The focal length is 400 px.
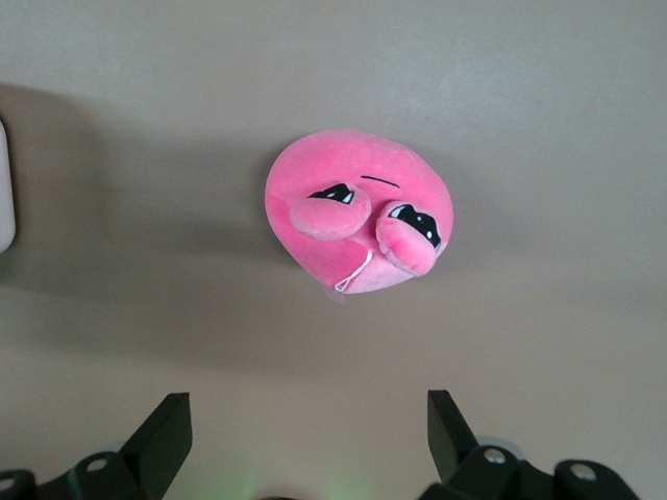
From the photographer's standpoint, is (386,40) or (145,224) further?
(145,224)

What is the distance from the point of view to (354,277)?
1.157 ft

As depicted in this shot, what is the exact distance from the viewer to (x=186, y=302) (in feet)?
1.733

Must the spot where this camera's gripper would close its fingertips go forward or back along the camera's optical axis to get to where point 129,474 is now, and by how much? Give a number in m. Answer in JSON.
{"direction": "back", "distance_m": 0.061}

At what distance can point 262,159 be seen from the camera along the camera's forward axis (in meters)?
0.463

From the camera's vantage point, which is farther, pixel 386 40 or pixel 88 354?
pixel 88 354

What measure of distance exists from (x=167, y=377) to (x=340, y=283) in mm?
351

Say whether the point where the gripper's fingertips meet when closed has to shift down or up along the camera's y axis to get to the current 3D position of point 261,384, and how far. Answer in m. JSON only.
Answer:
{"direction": "down", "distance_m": 0.126}

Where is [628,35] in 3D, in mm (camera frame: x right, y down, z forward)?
(293, -216, 401)

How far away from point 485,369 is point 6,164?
644 mm

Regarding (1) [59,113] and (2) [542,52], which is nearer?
(2) [542,52]

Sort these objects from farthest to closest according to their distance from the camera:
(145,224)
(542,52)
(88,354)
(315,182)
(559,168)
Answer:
(88,354) > (145,224) > (559,168) > (542,52) > (315,182)

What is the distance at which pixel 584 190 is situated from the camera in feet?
1.476

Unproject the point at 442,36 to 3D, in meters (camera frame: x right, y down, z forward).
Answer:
(0.109, -0.221, 0.411)

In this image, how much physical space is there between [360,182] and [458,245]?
0.657 ft

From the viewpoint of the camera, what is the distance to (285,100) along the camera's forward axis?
0.441 metres

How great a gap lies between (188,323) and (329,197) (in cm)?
33.9

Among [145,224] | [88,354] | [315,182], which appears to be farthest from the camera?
[88,354]

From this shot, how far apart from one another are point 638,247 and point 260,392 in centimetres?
51.1

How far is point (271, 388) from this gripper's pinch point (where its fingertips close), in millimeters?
425

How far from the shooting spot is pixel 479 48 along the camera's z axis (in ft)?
1.352

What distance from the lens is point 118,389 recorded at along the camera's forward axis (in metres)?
0.579

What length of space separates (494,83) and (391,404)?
1.382 feet

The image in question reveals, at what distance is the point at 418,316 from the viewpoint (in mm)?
512

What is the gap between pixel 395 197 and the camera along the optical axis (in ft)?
1.095

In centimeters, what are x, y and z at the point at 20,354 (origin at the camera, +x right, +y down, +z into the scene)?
(-45.2, 14.8, 57.2)

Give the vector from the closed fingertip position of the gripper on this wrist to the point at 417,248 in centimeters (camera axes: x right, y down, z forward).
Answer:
(6.9, -6.2, 12.6)
